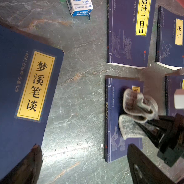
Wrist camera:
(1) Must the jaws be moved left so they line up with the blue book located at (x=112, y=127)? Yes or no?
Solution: No.
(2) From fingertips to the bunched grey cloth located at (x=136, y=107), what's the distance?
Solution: Roughly 0.201 m.
